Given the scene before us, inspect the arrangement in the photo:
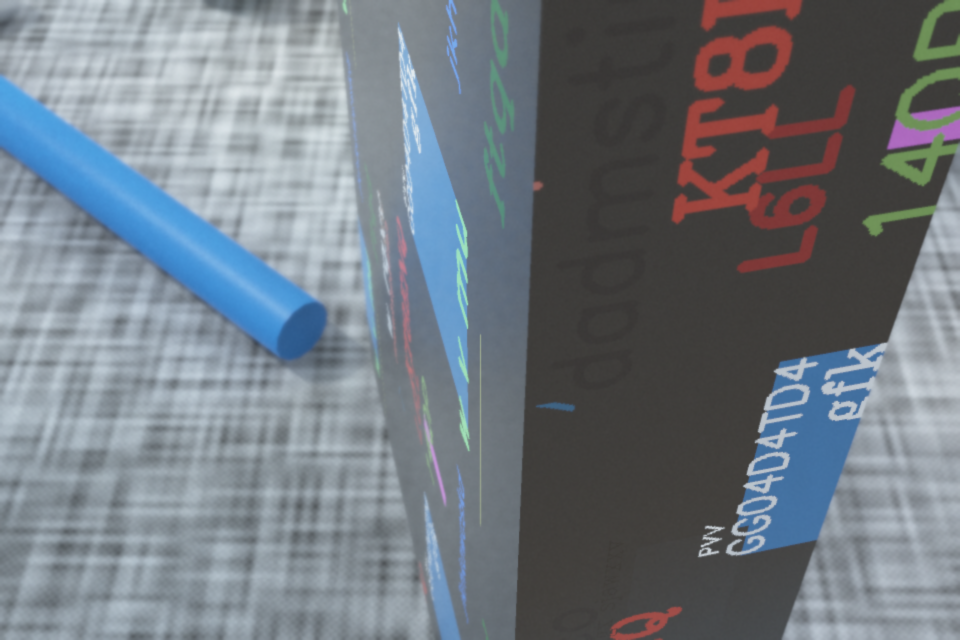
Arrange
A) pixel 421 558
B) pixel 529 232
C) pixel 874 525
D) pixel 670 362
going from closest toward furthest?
pixel 529 232, pixel 670 362, pixel 421 558, pixel 874 525

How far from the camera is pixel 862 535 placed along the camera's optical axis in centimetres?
41.1

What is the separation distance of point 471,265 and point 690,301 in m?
0.04

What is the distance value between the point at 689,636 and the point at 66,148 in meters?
0.37

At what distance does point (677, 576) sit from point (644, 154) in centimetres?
9.4

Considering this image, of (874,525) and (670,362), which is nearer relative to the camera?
(670,362)

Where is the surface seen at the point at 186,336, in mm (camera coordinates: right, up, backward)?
(-111, -6, -472)

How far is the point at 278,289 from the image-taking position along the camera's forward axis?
45.3cm

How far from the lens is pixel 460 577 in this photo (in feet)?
0.92

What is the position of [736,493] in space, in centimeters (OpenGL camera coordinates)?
(4.0, -2.7, -19.2)

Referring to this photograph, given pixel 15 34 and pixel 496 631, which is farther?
pixel 15 34

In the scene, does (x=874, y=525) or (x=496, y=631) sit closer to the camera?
(x=496, y=631)

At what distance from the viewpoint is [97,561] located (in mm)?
404

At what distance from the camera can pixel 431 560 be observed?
0.35 meters

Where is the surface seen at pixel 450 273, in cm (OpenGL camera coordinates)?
(-0.5, 0.8, -21.3)

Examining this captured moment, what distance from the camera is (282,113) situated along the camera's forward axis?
565 millimetres

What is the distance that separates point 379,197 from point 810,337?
0.563 feet

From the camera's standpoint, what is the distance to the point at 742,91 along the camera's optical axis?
13.4 centimetres

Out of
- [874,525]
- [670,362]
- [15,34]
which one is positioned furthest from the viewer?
[15,34]

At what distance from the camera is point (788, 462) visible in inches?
7.45

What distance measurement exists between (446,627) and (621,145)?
226 mm

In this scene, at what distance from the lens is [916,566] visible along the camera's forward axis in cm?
40.3

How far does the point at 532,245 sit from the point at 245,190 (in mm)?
402
